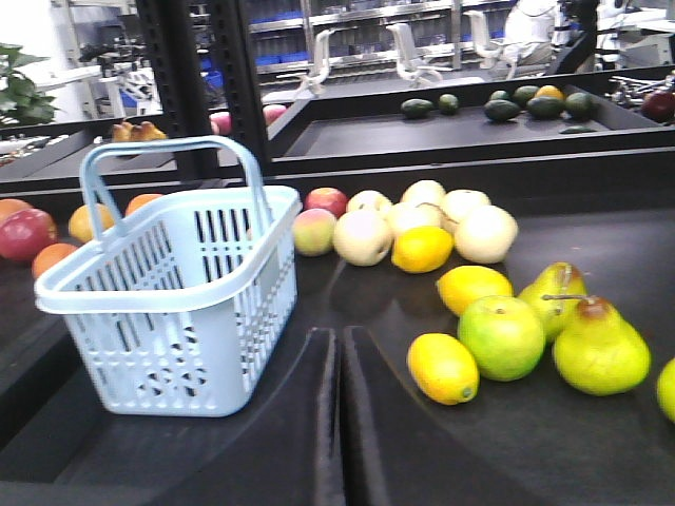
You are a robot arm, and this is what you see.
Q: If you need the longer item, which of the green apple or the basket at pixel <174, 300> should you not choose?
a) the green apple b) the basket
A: a
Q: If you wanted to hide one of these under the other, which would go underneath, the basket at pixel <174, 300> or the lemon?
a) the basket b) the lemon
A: b
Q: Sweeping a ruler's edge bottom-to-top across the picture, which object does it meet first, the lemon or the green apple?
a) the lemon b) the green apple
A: b
